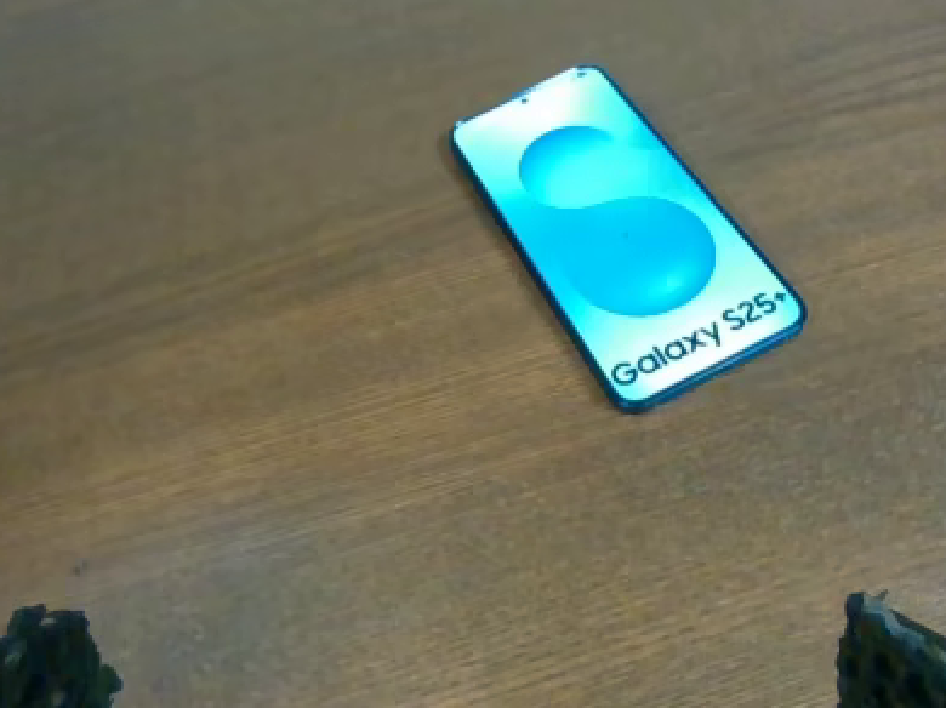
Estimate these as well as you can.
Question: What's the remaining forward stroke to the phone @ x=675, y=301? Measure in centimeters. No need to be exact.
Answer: 19 cm

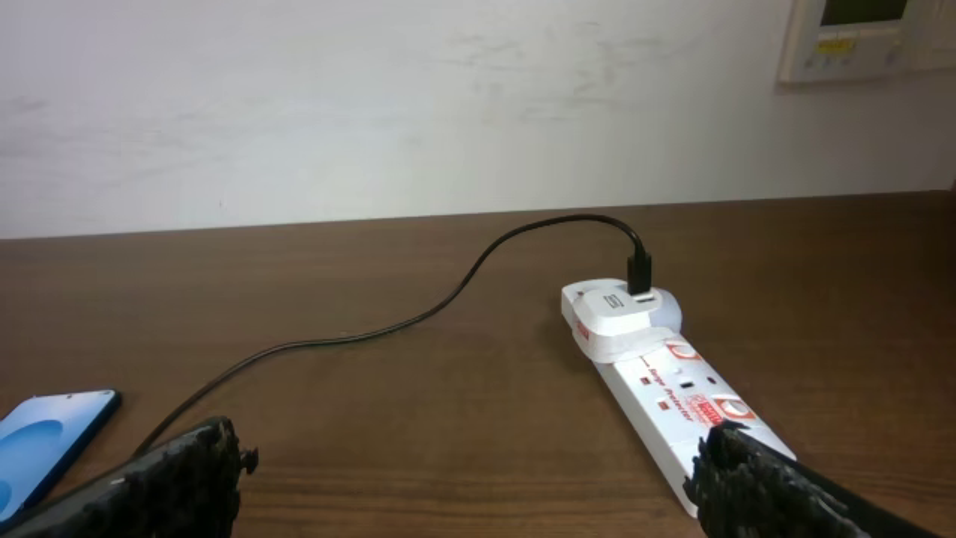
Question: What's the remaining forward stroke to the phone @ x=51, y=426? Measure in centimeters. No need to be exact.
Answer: 18 cm

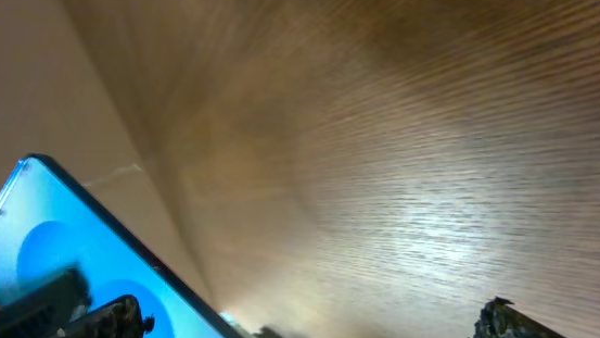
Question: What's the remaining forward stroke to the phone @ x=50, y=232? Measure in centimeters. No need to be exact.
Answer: 7 cm

